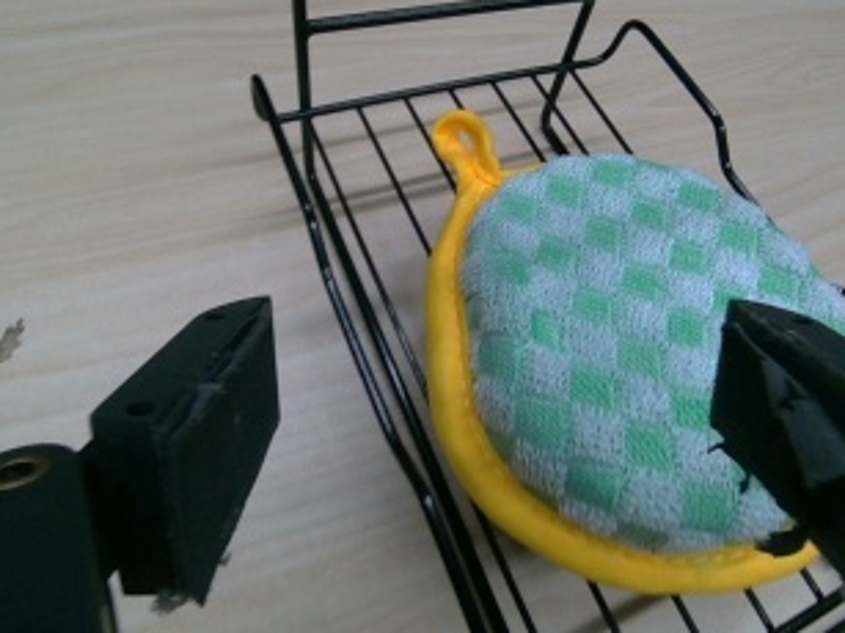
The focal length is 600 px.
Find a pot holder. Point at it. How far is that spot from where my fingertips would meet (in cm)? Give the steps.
Where the fingertips would meet: at (494, 342), depth ≈ 11.4 cm
Pot holder: at (598, 254), depth ≈ 15.5 cm
Forward = object depth − fingertip depth = 15.5 − 11.4 = 4.1 cm
Right of the fingertips ≈ 3.1 cm
Down from the fingertips ≈ -2.0 cm
Total distance = √(forward² + right² + down²) = √(4.1² + 3.1² + (-2.0)²) = 5.5 cm
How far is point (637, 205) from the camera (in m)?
0.164
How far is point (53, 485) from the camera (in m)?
0.060
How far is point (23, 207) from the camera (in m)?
0.208
